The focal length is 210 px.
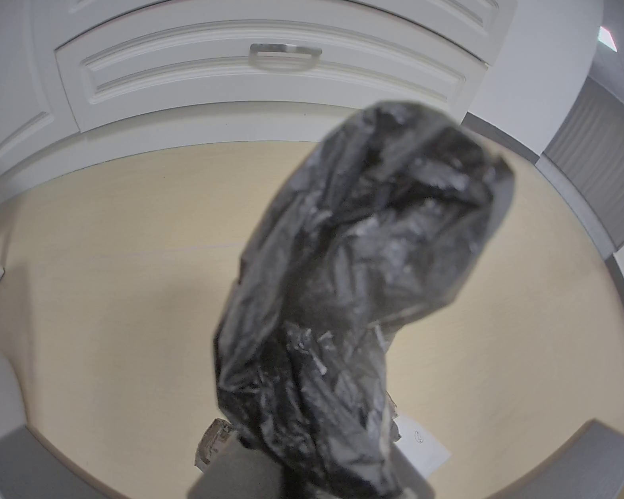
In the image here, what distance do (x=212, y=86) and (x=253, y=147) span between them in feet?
0.424

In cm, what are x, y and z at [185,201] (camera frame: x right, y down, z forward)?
(-17.0, -6.8, 24.9)

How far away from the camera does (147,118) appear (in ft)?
0.899

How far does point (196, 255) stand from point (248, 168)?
0.570 feet

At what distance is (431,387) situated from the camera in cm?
15.6

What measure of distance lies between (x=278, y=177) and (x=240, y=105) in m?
0.161

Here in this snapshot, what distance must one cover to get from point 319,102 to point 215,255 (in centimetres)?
31.8

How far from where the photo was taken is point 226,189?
27.3 centimetres

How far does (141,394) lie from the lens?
0.114m

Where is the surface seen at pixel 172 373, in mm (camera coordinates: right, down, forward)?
(-116, 101, 132)

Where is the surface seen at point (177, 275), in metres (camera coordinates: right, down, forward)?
(-0.137, 0.025, 0.185)

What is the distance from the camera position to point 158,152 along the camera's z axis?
0.319 metres

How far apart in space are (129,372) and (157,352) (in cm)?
3.5

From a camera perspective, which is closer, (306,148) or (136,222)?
(136,222)

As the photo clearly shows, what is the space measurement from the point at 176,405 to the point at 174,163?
0.353 m

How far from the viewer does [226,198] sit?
0.261 meters

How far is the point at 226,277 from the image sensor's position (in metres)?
0.193

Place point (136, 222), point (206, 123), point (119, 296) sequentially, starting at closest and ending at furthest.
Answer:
point (119, 296) → point (136, 222) → point (206, 123)

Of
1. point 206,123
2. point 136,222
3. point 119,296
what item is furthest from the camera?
point 206,123

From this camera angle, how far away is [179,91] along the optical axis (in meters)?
0.256

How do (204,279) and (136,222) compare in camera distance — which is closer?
(204,279)

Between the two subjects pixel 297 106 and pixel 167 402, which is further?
pixel 297 106

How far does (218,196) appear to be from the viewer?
262 millimetres
